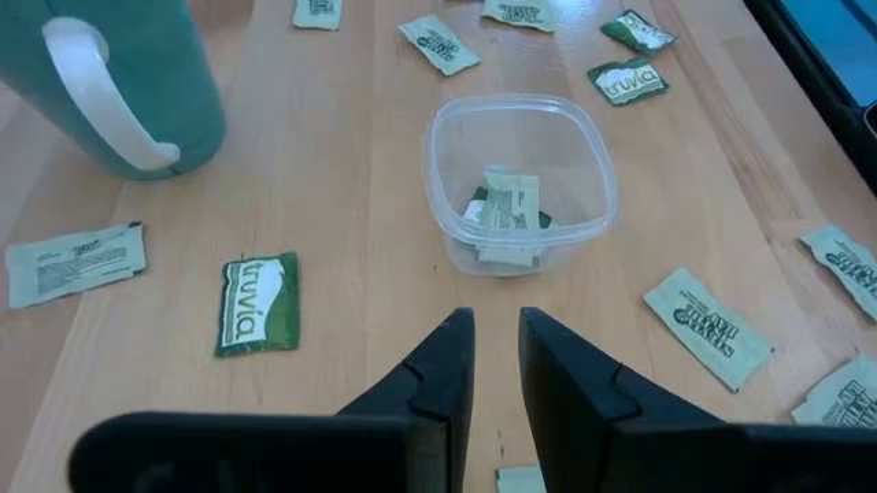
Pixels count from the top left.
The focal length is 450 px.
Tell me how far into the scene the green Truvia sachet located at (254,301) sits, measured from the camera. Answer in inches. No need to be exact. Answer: 9 in.
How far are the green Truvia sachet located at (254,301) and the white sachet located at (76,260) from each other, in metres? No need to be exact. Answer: 0.10 m.
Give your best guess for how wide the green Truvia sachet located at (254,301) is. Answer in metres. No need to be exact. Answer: 0.04 m.
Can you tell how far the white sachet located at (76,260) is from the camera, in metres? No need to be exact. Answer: 0.23 m.
